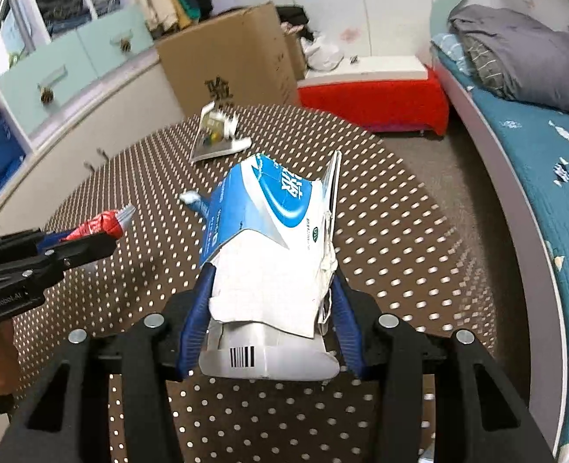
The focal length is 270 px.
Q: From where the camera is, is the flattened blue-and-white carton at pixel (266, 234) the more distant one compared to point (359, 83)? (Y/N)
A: N.
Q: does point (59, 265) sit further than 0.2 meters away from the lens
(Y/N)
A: N.
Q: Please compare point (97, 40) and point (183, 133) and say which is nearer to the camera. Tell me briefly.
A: Point (183, 133) is nearer.
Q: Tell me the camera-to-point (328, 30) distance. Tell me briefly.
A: About 1.210 meters.
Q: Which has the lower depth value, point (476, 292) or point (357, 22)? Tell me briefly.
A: Closer: point (476, 292)
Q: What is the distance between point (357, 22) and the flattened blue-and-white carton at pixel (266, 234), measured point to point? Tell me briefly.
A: I'd say 1.601 meters.
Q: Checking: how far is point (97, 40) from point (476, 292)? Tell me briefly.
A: The distance is about 1.238 meters.
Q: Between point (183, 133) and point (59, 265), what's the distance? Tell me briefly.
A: It comes to 0.317 meters.
